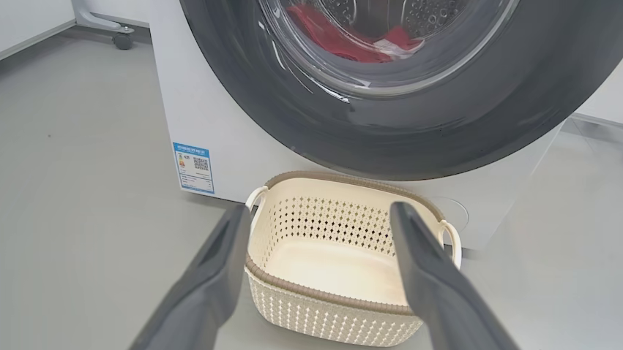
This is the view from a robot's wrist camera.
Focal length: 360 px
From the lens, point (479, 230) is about 60.6 cm away.
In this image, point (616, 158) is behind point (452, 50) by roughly 58.8 cm.
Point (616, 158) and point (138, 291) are 127.7 cm apart.
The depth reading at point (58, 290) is 52.0 cm.
